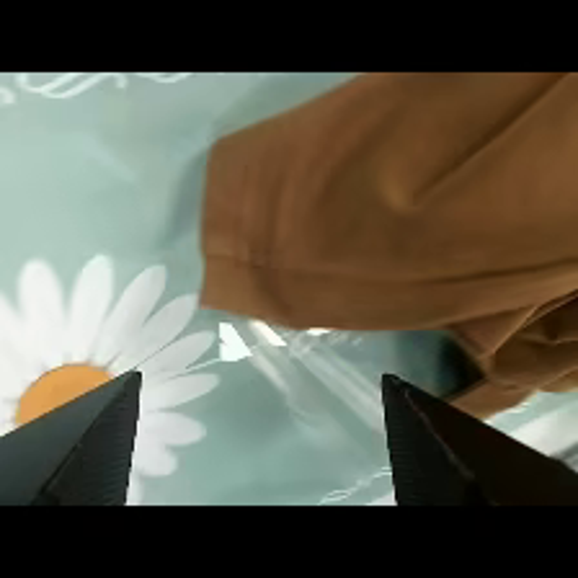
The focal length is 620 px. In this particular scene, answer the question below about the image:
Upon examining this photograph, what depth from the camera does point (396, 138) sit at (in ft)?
0.820

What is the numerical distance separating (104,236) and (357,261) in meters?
0.104

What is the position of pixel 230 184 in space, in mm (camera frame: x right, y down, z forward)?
(-14, -43, 232)

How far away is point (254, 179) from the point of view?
0.773 feet

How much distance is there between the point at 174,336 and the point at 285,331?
52mm

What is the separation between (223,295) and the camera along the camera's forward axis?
0.815 ft

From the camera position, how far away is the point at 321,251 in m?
0.257

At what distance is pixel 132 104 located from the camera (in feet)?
0.681

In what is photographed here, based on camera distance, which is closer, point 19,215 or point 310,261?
point 19,215

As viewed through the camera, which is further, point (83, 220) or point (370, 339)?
point (370, 339)

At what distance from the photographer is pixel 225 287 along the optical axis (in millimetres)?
247

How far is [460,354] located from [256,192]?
6.58 inches

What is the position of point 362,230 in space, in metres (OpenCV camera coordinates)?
(0.039, -0.028, 0.257)

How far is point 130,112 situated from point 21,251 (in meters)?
0.059

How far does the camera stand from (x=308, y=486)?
322 millimetres

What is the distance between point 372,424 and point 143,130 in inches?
7.74

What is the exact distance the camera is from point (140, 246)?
8.89 inches

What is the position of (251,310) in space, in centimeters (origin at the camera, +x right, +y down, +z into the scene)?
(-0.7, 0.5, 25.7)

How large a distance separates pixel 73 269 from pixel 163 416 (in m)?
0.077

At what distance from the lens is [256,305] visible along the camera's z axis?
25.7 centimetres
